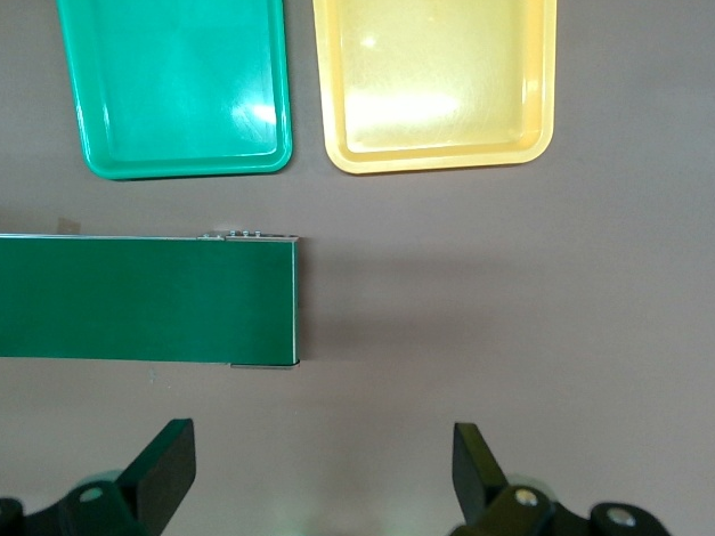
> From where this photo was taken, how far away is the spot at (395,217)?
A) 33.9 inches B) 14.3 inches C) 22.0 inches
C
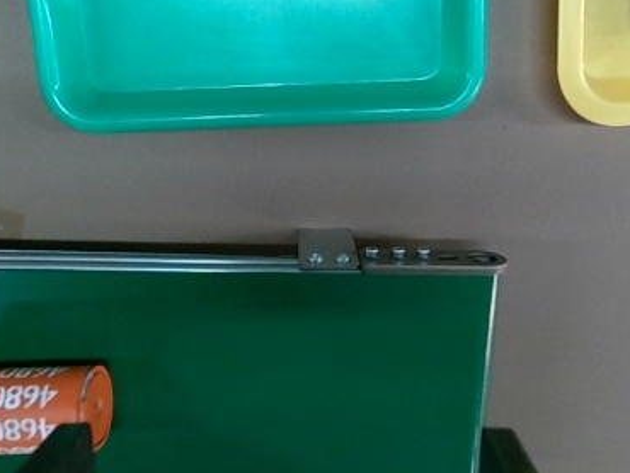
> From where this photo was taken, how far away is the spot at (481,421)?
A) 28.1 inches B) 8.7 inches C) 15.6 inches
C
